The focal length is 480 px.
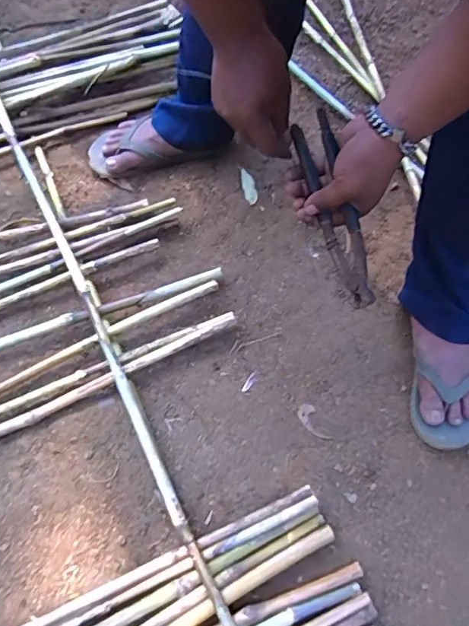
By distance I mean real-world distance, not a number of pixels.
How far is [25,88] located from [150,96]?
231 mm

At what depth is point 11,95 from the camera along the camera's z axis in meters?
0.883

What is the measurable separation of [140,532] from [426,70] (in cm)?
63.3

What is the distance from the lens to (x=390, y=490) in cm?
68.8

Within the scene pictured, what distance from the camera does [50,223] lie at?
791 millimetres

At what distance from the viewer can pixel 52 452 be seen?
2.232 ft

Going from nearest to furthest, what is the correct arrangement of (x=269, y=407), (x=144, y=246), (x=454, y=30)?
(x=454, y=30)
(x=269, y=407)
(x=144, y=246)

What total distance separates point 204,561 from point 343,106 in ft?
2.908

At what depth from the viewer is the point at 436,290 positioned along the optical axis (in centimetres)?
70.4

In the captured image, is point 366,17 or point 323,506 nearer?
point 323,506

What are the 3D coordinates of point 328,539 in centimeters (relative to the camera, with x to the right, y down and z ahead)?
(12.4, 29.9, 63.4)

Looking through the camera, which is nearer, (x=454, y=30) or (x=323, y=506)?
(x=454, y=30)

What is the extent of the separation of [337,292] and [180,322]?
10.62 inches

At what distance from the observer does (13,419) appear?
2.225 feet

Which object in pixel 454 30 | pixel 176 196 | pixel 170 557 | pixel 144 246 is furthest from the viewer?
pixel 176 196

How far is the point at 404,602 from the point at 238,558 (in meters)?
0.228

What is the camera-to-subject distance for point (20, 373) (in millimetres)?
718

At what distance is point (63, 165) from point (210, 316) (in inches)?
16.15

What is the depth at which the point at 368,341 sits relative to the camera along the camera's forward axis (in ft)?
2.582

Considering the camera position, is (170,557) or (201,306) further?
(201,306)

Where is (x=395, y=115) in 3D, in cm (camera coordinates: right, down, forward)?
(15.3, -18.7, 45.9)

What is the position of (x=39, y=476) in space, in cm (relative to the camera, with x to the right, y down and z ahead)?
(-27.1, 22.8, 66.6)

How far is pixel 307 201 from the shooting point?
0.536m
